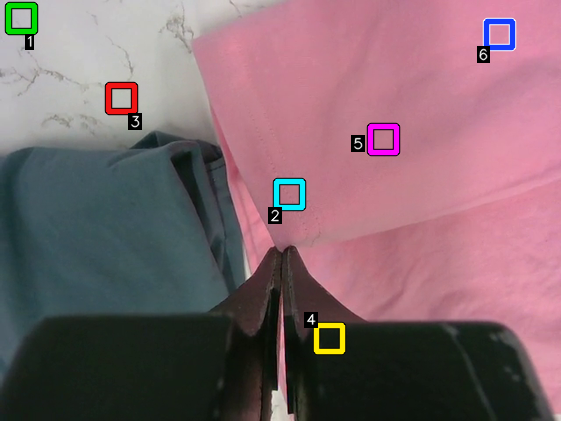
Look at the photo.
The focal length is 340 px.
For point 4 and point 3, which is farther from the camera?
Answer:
point 3
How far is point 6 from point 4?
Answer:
around 22.4 centimetres
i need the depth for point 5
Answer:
around 20.3 centimetres
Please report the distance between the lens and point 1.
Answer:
around 21.0 centimetres
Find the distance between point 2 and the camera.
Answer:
around 20.0 centimetres
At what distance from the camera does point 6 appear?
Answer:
around 18.9 centimetres
